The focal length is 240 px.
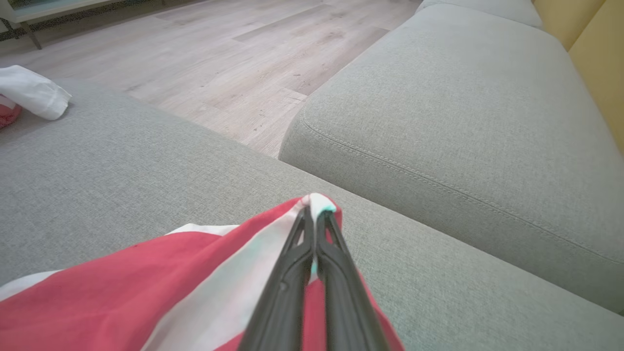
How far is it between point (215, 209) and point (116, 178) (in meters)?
0.107

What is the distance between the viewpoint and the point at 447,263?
0.682 ft

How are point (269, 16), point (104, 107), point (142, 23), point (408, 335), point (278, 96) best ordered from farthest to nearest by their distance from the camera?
point (269, 16)
point (142, 23)
point (278, 96)
point (104, 107)
point (408, 335)

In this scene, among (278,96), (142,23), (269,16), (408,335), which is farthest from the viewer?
(269,16)

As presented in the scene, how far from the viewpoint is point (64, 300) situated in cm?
12.3

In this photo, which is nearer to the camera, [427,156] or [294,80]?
[427,156]

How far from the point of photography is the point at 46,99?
0.276 metres

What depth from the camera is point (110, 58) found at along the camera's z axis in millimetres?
1194

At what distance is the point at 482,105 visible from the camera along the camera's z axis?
1.296 ft

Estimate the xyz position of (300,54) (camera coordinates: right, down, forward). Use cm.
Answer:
(-7.1, -80.0, 136.0)

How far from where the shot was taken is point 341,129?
36.9cm

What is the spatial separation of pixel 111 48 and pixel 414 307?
1.843 metres

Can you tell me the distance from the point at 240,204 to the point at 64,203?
151mm

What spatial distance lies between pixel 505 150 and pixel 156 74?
1383 mm

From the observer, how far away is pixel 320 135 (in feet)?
1.234

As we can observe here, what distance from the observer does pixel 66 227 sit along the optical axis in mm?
187

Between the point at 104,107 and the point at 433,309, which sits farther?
the point at 104,107

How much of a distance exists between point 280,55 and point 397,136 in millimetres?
1241

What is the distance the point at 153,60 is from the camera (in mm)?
1205

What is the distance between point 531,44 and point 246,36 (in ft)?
4.732

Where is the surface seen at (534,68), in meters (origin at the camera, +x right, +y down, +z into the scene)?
(0.522, -0.298, 0.541)

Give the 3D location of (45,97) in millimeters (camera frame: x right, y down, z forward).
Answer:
(-327, -119, 276)

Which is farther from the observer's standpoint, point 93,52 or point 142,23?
point 142,23
